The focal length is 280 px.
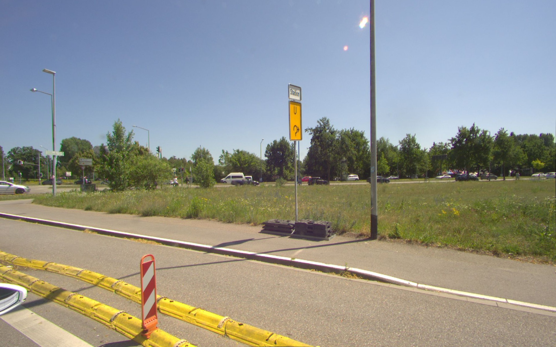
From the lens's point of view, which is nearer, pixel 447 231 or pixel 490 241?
pixel 490 241

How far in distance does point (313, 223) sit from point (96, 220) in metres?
7.74

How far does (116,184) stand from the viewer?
2427 centimetres

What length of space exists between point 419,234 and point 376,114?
8.91 ft

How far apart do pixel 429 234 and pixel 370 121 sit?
276 centimetres

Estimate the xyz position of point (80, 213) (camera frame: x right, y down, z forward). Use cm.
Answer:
(-817, 139, 1177)

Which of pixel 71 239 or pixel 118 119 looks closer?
pixel 71 239

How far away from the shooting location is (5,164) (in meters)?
78.3

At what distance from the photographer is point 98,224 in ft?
29.9

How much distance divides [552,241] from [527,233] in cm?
92

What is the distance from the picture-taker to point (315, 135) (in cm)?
4673

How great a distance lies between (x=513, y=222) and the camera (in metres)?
6.94

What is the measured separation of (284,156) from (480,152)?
39225mm

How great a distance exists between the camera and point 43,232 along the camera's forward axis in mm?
8338

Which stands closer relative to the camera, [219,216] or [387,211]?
[219,216]

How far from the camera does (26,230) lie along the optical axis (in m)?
8.75

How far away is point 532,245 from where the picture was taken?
551 centimetres

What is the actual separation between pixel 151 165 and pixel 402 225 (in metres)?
23.5

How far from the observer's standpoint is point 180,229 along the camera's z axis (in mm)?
7957

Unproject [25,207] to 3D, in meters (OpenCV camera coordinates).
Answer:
(-13.07, 1.42, 14.67)

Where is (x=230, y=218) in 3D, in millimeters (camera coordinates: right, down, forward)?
(-1478, 1195, 8843)

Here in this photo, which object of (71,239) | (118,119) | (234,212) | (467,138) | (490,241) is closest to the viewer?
(490,241)

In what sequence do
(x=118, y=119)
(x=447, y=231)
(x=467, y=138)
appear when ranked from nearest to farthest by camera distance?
(x=447, y=231) → (x=118, y=119) → (x=467, y=138)
